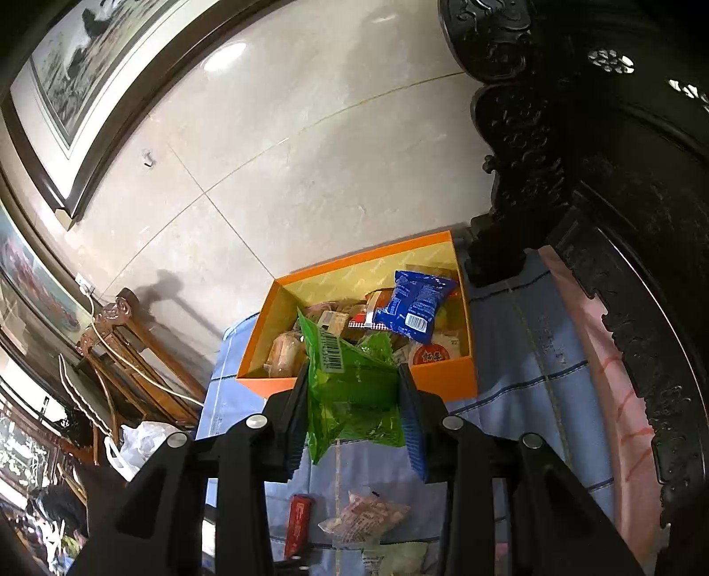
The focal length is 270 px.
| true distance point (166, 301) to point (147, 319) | 161 millimetres |
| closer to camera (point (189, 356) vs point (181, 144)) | point (181, 144) |
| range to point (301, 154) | 374 millimetres |
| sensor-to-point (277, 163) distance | 383 millimetres |
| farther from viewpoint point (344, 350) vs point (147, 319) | point (147, 319) |
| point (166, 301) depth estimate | 606 millimetres |
